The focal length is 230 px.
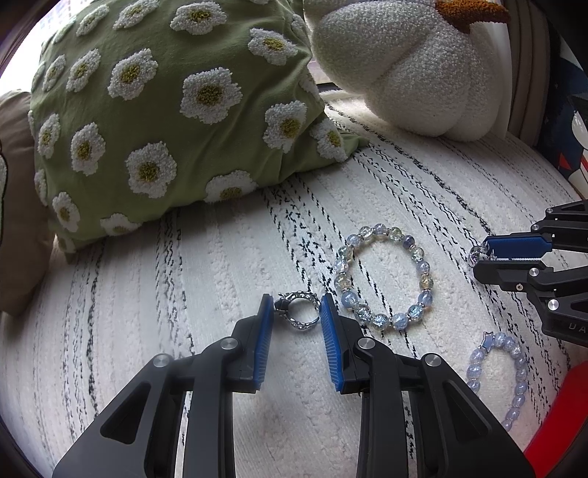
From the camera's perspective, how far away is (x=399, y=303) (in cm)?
12.6

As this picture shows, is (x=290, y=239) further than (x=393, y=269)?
Yes

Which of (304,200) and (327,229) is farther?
(304,200)

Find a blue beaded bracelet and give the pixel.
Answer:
(518,371)

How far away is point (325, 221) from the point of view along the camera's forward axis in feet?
0.568

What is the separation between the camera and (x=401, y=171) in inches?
8.07

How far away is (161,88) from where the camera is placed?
0.390 feet

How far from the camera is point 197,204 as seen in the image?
0.206 metres

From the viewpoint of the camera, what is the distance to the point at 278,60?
0.143 meters

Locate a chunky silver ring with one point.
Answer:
[305, 297]

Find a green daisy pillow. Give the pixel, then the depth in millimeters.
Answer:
(165, 121), 133 millimeters

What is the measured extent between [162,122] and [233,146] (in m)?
0.062

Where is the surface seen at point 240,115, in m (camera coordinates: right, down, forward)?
(-0.040, -0.100, 0.151)

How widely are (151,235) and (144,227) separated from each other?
19 mm

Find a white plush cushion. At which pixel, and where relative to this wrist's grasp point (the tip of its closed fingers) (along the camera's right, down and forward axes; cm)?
[412, 66], offset (13.1, -23.0, 3.4)

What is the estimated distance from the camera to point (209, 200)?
183 mm

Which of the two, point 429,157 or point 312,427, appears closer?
point 312,427

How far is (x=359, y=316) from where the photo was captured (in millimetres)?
119

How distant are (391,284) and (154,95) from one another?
0.219 meters

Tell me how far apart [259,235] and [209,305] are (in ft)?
0.211

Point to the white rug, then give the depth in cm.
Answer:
(221, 279), 15.0 cm

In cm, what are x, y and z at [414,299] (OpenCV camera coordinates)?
(7.7, 3.4, 12.5)

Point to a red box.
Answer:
(562, 423)
